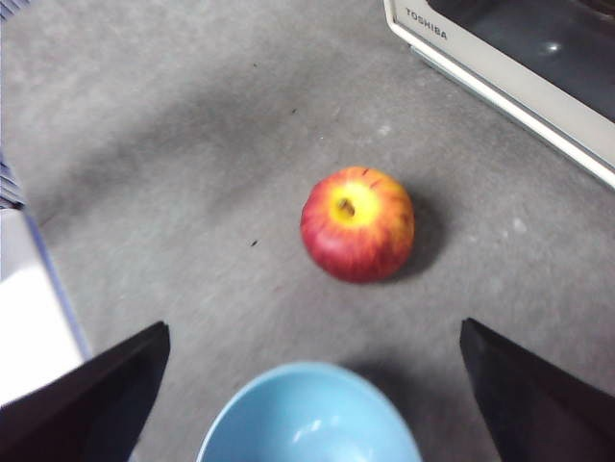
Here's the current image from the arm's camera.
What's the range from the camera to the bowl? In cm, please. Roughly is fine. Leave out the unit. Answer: 26
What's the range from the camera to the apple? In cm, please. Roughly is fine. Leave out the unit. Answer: 26
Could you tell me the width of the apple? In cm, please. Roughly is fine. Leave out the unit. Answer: 7
